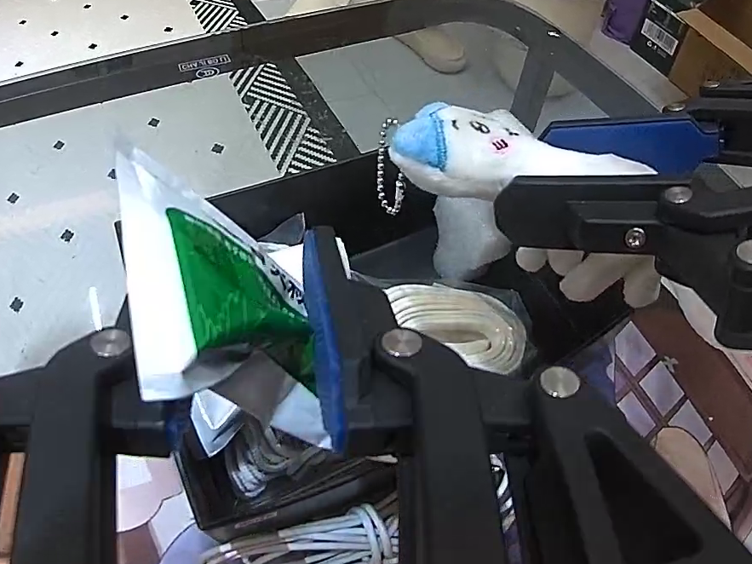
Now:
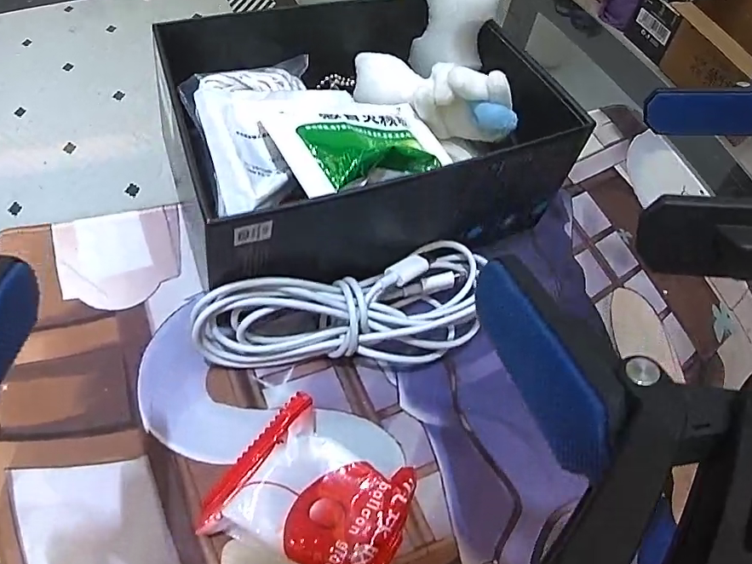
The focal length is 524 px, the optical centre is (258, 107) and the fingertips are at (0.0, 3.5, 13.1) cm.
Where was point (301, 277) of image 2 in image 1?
[316, 518]
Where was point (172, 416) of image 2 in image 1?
out of view
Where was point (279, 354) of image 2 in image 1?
out of view
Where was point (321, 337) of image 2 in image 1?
[342, 562]
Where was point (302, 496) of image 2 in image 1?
out of view
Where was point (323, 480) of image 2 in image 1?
out of view
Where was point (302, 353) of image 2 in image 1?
out of view
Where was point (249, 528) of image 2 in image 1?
out of view
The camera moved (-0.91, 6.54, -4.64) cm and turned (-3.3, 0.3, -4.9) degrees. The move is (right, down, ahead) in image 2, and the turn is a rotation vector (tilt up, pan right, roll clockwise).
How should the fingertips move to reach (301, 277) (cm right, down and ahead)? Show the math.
In image 1: (316, 518)
Lens distortion: too large to triangulate
Depth by eye ≈ 19.1 cm
Right of the camera ≈ 1.6 cm
Down from the camera ≈ 6.4 cm
From the fingertips = (right, down, depth) - fingertips = (1.6, 6.4, 19.1) - (0.0, 3.5, 13.1) = (1.6, 2.9, 6.0) cm
Would closing now pinch that exact spot? no
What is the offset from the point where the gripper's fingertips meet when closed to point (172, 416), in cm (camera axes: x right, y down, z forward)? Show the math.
In image 1: out of view, so can't triangulate
Depth by eye ≈ 17.2 cm
Right of the camera ≈ -3.3 cm
Down from the camera ≈ 11.7 cm
From the fingertips = (right, down, depth) - fingertips = (-3.3, 11.7, 17.2) - (0.0, 3.5, 13.1) = (-3.3, 8.2, 4.1) cm
Would closing now pinch that exact spot? no
